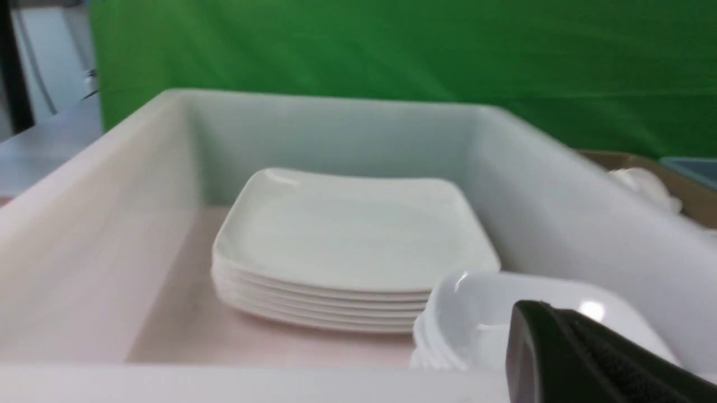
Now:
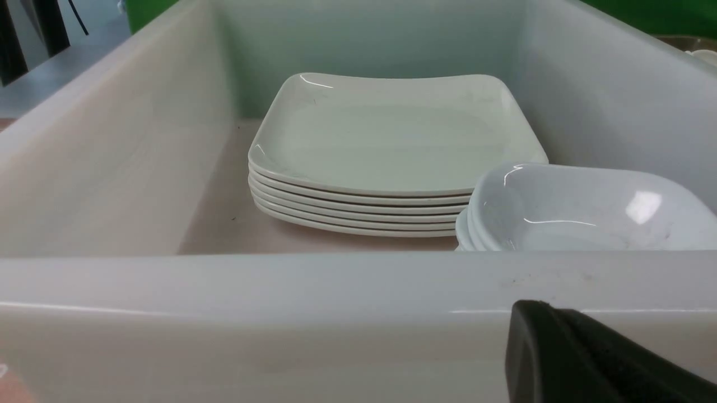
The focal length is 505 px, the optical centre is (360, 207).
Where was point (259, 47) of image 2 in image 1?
[230, 140]
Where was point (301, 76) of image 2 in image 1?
[269, 171]
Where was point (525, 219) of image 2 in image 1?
[479, 324]
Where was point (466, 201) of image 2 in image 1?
[423, 301]
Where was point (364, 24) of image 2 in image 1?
[330, 126]
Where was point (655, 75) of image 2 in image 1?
[588, 194]
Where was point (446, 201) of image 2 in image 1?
[404, 299]
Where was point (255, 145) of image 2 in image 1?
[221, 236]
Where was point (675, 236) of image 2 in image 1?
hidden
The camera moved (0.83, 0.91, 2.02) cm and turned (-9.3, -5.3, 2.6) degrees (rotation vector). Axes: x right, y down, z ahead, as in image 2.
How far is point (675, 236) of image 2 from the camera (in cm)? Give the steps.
Same point in image 1: hidden, so can't triangulate
Estimated depth ≈ 26.1 cm
